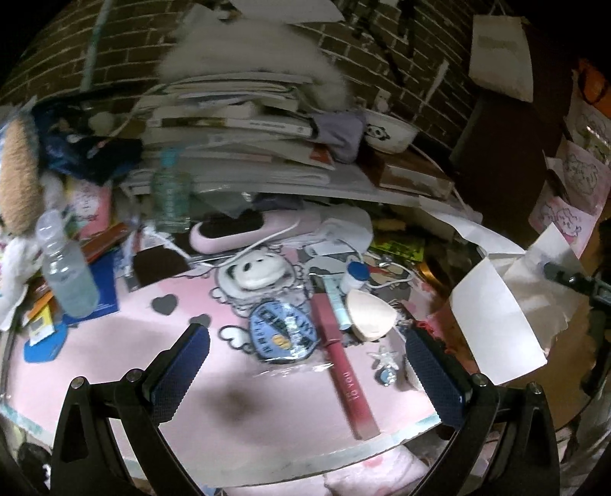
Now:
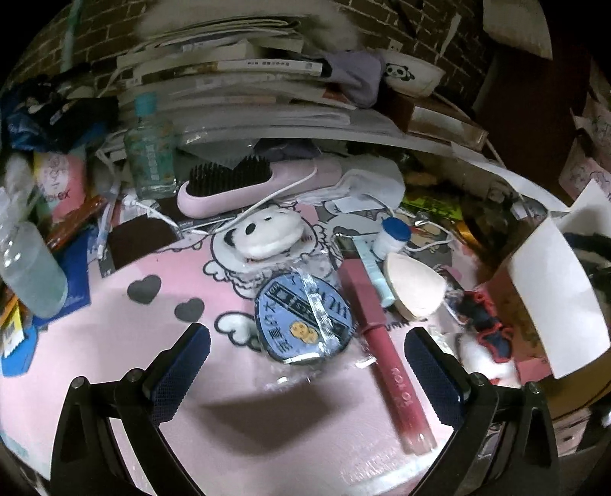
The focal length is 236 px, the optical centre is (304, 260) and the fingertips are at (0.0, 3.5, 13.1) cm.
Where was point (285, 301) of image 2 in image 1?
[269, 320]
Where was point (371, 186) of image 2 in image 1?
[345, 232]
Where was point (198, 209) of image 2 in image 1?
[206, 247]
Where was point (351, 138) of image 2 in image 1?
[329, 195]
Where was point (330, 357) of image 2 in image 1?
[298, 360]
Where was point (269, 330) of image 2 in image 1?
[257, 338]
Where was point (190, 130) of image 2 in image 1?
[202, 180]
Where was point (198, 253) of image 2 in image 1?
[206, 281]
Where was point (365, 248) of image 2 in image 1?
[332, 284]
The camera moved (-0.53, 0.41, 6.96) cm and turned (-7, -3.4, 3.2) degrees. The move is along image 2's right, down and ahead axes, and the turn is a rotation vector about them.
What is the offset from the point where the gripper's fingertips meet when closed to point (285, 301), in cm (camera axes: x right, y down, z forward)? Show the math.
In image 1: (269, 320)
Lens distortion: too large to triangulate
Estimated depth: about 15.1 cm
Right of the camera = (x - centre x) * depth / focal length = (285 - 304) * 15.1 / 236 = -1.2 cm
Down from the camera = (y - centre y) * depth / focal length = (301 - 260) * 15.1 / 236 = 2.6 cm
Offset = (right, down, depth) - fingertips = (-1.2, 2.6, 15.1) - (0.0, 3.5, 13.1) = (-1.2, -0.9, 2.0) cm
Would closing now pinch that exact spot? no
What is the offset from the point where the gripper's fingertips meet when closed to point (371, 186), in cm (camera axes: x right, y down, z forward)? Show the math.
In image 1: (345, 232)
Lens distortion: too large to triangulate
Estimated depth: about 28.5 cm
Right of the camera: about 8.6 cm
Down from the camera: about -9.6 cm
Offset = (right, down, depth) - fingertips = (8.6, -9.6, 28.5) - (0.0, 3.5, 13.1) = (8.6, -13.1, 15.4) cm
Would closing now pinch that exact spot? no
